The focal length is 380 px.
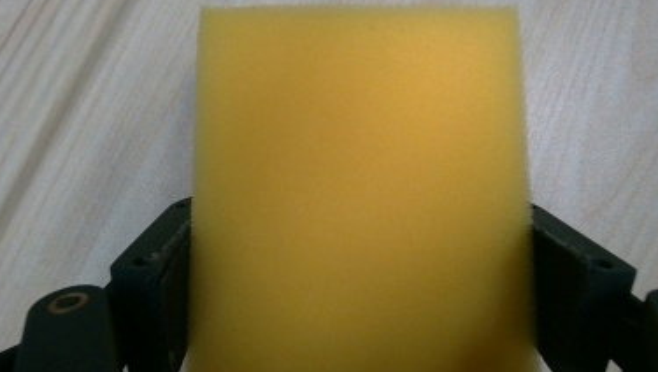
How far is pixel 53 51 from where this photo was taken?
0.359ft

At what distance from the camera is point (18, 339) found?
0.10 m

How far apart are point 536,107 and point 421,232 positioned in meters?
0.07

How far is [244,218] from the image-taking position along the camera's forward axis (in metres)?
0.07

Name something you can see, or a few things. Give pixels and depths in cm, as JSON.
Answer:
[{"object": "sponge", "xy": [357, 172], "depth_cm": 7.4}]

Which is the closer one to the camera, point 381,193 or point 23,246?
point 381,193

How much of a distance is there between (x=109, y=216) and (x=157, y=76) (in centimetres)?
4.3

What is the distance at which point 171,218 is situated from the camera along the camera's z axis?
0.08 metres

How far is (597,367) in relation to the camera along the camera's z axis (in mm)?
70

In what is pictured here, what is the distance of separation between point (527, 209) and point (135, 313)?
0.08 meters

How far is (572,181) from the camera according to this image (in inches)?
4.41

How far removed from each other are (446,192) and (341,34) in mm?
37

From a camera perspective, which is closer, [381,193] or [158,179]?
[381,193]

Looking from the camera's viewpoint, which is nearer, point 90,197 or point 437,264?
point 437,264

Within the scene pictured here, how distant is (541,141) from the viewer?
0.11 metres

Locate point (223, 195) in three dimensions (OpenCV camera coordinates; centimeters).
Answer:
(-2.0, 0.2, 7.3)

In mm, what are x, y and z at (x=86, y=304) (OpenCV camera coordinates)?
(-40, 20, 61)

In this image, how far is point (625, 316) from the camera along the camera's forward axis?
0.07m
